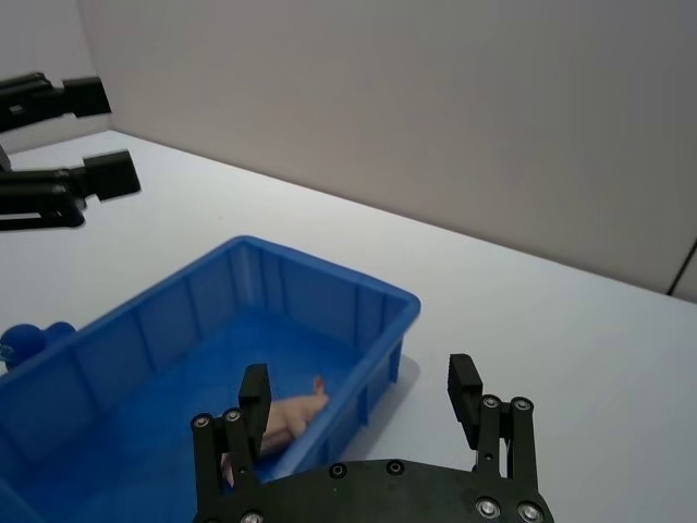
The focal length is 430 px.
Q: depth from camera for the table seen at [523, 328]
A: I'd say 39.5 centimeters.
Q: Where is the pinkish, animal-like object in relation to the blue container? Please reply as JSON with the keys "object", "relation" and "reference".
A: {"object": "pinkish animal-like object", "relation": "in", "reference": "blue container"}
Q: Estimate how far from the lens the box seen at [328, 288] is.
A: 34.7 centimeters, roughly.
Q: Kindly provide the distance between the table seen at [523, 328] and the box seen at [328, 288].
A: It's about 18.9 centimeters.
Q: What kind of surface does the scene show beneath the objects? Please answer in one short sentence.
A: The objects rest on a plain white tabletop.
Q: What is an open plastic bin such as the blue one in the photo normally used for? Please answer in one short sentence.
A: It is normally used for holding, storing or carrying items.
